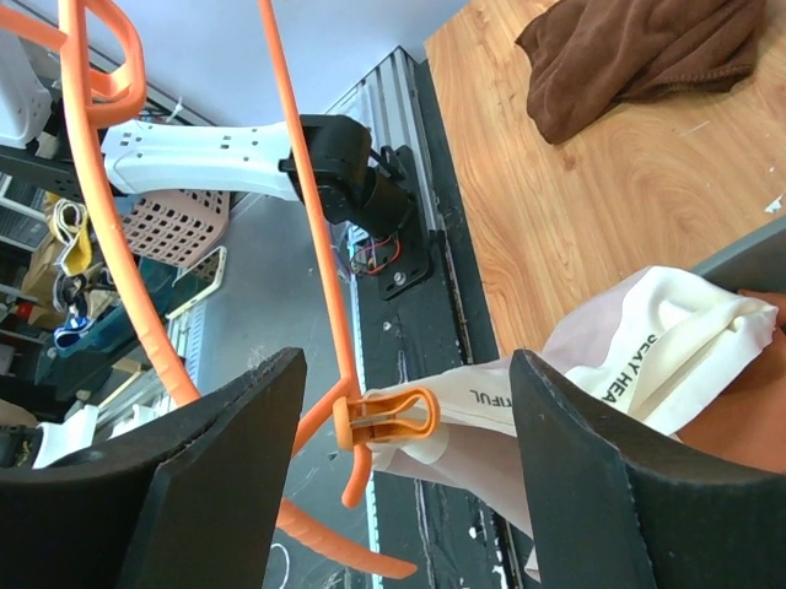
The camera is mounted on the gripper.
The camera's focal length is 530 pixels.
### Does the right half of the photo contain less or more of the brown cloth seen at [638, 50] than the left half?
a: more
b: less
a

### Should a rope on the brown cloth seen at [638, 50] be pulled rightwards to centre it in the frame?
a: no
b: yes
a

